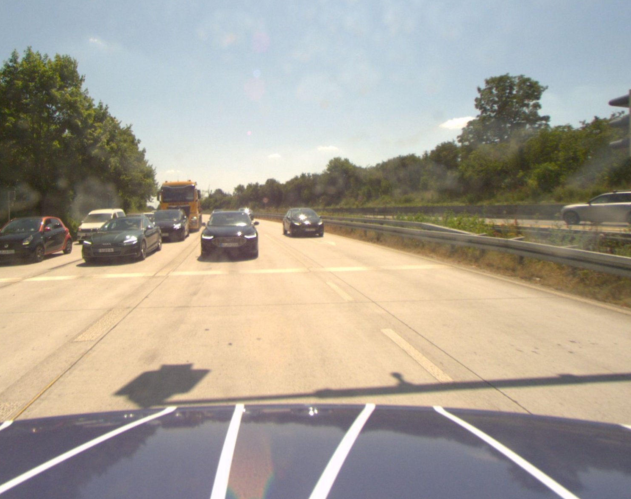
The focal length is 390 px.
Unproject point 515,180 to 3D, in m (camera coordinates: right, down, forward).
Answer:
(16.10, -5.96, 35.99)

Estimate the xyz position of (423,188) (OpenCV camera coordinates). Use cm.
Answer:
(1197, -740, 4839)

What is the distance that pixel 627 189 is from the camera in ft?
91.0

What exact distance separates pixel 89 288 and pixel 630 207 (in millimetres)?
24557

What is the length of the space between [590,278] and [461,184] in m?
35.6

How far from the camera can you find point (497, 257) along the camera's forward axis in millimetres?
9829

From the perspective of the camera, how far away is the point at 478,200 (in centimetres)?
3815

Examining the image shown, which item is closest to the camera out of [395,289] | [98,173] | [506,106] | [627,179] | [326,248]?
[395,289]

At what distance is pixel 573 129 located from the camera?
3271cm

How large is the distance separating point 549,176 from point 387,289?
30.1 meters

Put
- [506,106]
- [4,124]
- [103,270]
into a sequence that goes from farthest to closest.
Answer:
[506,106] > [4,124] > [103,270]

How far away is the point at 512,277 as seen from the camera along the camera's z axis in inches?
363

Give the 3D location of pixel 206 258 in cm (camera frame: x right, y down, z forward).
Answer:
(-342, 27, 1142)

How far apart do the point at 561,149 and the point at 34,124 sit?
128 feet

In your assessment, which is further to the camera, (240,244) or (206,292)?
(240,244)

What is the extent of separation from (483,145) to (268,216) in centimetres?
2360

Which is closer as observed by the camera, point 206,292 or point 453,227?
point 206,292

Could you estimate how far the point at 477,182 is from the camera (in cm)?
3796

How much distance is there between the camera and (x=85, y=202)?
103ft

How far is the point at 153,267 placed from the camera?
10.8 metres

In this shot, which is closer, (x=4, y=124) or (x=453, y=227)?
(x=453, y=227)

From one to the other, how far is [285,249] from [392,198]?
39505 millimetres

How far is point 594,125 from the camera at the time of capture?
30.8 m
